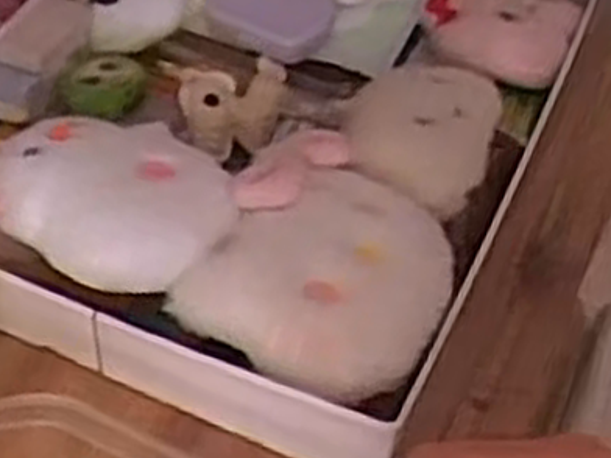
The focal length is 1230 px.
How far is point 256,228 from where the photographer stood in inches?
17.85

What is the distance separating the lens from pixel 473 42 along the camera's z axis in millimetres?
568

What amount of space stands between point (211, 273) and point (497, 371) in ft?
0.44

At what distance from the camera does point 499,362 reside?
0.51 meters

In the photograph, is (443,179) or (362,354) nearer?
(362,354)

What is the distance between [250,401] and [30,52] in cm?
19.7

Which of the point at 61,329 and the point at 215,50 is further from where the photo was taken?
the point at 215,50

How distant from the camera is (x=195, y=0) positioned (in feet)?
1.89

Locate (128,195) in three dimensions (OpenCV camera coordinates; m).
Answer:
(-0.064, -0.012, 0.444)

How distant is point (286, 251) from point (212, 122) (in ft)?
0.34

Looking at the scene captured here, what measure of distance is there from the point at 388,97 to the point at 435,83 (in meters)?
0.02

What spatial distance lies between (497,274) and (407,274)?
0.252ft

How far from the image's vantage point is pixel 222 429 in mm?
465

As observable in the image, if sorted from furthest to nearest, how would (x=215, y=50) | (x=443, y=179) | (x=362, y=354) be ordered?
(x=215, y=50) > (x=443, y=179) > (x=362, y=354)

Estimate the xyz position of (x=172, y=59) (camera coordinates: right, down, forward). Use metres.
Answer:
(-0.065, -0.082, 0.596)

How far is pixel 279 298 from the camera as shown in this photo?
0.43m

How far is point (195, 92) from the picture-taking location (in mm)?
544

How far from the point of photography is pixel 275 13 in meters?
0.57

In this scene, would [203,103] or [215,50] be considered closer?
[203,103]

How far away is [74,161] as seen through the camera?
1.498 feet

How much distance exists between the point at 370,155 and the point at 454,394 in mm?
99

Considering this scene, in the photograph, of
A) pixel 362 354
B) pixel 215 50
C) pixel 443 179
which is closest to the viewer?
pixel 362 354

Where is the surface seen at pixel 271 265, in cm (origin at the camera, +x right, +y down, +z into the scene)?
(-1.2, 1.3, 44.1)
